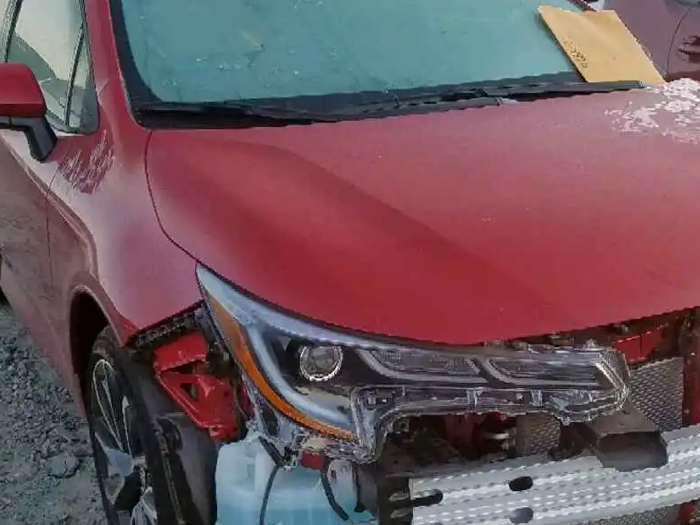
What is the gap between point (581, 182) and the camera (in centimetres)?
247

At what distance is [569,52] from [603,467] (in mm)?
1625

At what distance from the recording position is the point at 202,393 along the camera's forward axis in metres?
2.40

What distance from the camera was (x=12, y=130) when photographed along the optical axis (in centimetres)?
317

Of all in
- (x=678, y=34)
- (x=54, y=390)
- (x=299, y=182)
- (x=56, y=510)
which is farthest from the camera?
(x=678, y=34)

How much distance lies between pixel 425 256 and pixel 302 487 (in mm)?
487

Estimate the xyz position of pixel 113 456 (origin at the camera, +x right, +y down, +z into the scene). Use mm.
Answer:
(-571, 472, 2877)

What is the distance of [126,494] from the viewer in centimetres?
277

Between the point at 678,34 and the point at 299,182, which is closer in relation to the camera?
the point at 299,182

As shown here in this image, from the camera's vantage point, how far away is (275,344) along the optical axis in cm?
215

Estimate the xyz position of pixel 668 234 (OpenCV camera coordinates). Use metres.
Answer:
(0.63, -0.06, 2.26)

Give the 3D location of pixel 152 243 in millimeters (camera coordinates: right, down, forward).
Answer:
(-414, -39, 2506)

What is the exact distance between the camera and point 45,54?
3.53m

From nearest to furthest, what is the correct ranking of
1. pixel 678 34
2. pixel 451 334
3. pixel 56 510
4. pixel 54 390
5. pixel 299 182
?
1. pixel 451 334
2. pixel 299 182
3. pixel 56 510
4. pixel 54 390
5. pixel 678 34

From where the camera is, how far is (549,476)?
2.08 meters

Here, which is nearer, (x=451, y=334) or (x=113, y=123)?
(x=451, y=334)

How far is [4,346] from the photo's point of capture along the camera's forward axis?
187 inches

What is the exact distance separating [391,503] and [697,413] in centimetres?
73

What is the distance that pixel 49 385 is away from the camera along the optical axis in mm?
4338

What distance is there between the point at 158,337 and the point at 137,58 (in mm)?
859

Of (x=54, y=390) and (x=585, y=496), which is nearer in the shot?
(x=585, y=496)

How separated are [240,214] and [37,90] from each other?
1.03 meters

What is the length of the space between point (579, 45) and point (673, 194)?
3.64 ft
